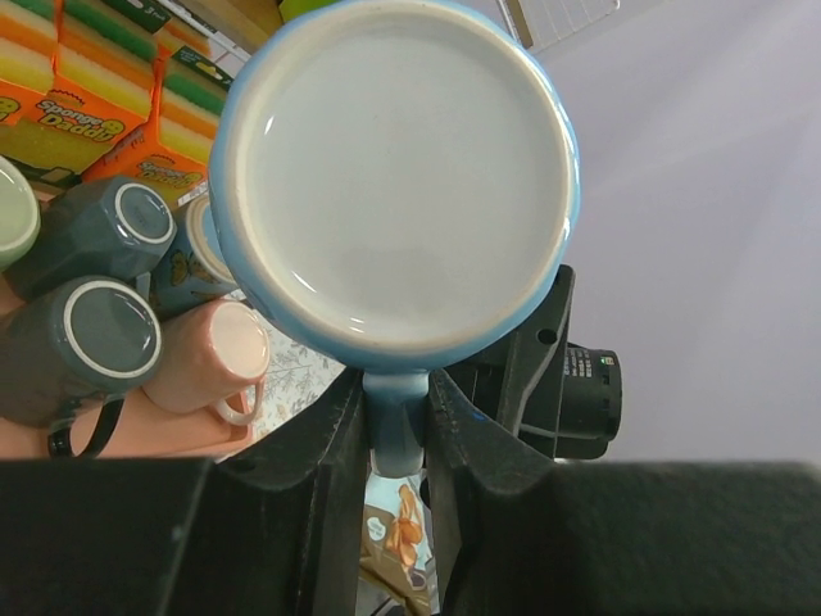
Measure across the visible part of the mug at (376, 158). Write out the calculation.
True span ≈ 7.6 cm
Edges: (282, 31), (505, 332)
Apparent span = sqrt((505 - 282)^2 + (332 - 31)^2) = 375 px
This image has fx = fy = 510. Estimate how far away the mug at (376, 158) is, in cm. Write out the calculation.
Depth = focal length * true span / apparent span = 510 * 7.6 / 375 = 10.3 cm
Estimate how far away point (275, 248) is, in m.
0.101
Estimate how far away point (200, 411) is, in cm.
49.1
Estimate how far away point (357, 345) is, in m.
0.102
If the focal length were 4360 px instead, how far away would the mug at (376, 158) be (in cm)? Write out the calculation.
Depth = focal length * true span / apparent span = 4360 * 7.6 / 375 = 88.4 cm
